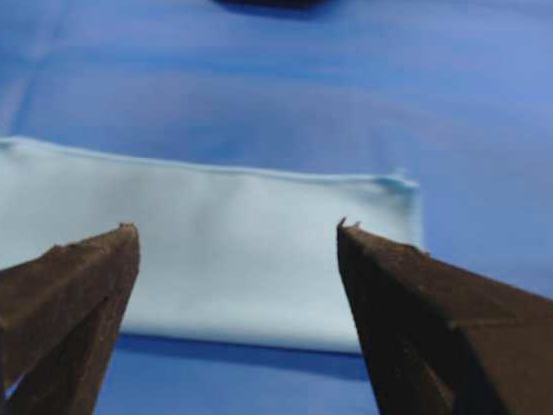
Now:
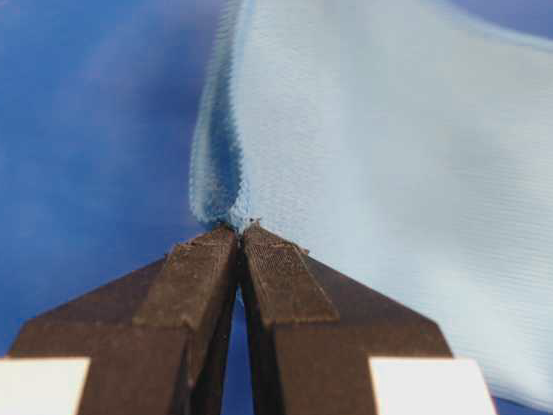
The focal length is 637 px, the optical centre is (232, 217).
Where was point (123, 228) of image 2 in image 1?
out of view
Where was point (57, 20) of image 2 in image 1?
out of view
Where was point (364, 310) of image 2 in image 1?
on the gripper
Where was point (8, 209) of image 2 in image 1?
out of view
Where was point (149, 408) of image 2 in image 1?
on the gripper
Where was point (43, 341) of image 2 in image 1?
on the gripper
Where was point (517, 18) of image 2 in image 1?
[162, 148]
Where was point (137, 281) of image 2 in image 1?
on the gripper
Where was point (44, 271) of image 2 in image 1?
out of view
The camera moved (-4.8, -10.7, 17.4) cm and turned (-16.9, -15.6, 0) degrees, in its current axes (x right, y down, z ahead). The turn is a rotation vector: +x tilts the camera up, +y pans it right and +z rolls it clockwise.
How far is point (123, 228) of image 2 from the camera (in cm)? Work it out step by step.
Same point in image 1: out of view, so can't triangulate
Estimated depth ≈ 26.2 cm
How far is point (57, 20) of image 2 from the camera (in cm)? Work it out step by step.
Same point in image 1: out of view, so can't triangulate
Estimated depth ≈ 32.1 cm
